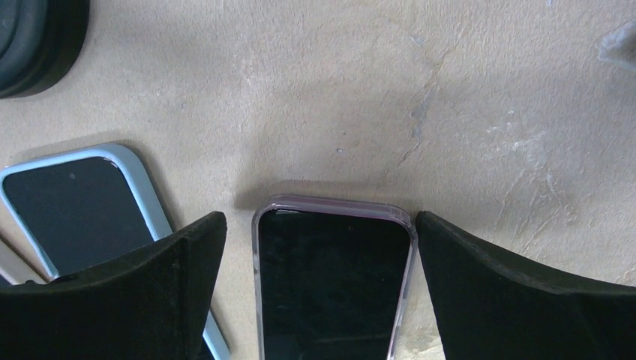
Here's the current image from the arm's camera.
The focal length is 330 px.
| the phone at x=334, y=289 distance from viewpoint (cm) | 16.2 |
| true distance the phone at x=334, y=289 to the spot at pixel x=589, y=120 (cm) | 13.1 |
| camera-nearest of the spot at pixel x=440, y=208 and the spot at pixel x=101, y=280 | spot at pixel x=101, y=280 |
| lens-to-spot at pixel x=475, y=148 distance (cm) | 13.5 |
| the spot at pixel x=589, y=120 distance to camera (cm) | 12.6 |
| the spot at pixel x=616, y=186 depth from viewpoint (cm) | 13.5 |
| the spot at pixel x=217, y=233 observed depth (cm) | 13.6 |
